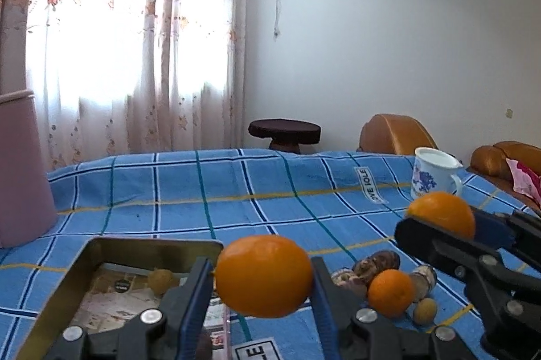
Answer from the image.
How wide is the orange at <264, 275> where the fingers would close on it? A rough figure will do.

Something like 4 centimetres.

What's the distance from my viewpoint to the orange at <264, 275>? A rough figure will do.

9 centimetres.

